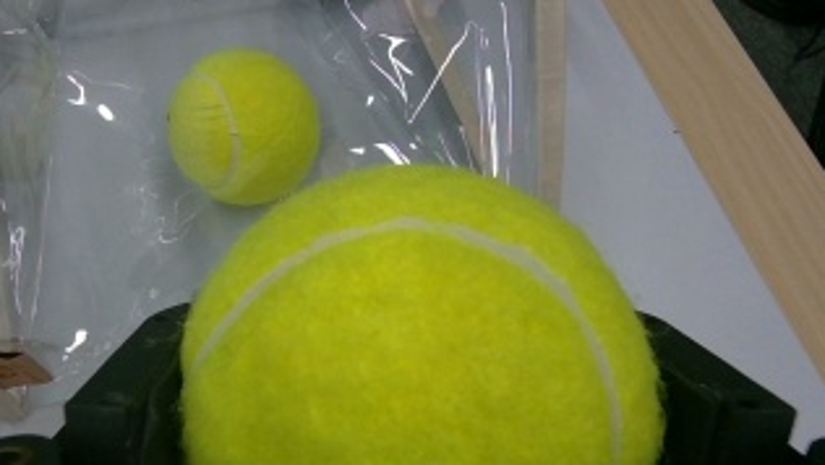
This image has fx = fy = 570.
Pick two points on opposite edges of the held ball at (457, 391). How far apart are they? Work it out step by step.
True size ≈ 6.1 cm
Edge pixels: (184, 391), (656, 391)
Size in pixels = 656 - 184 = 472 px
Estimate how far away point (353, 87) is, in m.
0.308
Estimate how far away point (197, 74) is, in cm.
23.1
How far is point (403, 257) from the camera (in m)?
0.068
